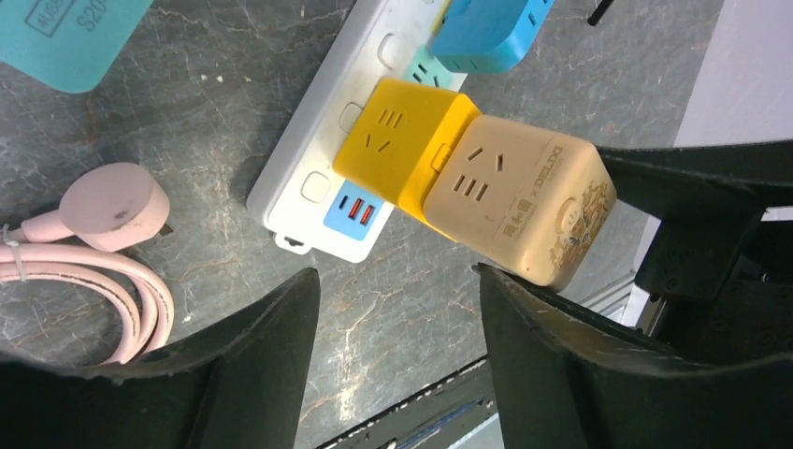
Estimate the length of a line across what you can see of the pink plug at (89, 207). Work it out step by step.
True size ≈ 3.4 cm
Opposite edges: (72, 185), (122, 249)
Size in the image = √((122 − 72)² + (249 − 185)²) = 81 px
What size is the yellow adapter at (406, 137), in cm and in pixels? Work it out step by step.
True size ≈ 5.8 cm
Opposite edges: (376, 195), (433, 87)
Size in the image = √((433 − 376)² + (195 − 87)²) = 122 px
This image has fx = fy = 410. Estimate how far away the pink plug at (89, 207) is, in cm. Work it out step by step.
Distance = focal length × true size / size in the image = 410 × 3.4 / 81 = 17.2 cm
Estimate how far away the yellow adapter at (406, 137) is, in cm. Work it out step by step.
Distance = focal length × true size / size in the image = 410 × 5.8 / 122 = 19.5 cm
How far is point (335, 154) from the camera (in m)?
0.218
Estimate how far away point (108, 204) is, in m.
0.161
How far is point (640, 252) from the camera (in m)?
0.739
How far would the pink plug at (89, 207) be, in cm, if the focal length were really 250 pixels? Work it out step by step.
Distance = focal length × true size / size in the image = 250 × 3.4 / 81 = 10.5 cm
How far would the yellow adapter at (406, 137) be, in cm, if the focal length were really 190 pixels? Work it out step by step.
Distance = focal length × true size / size in the image = 190 × 5.8 / 122 = 9.0 cm
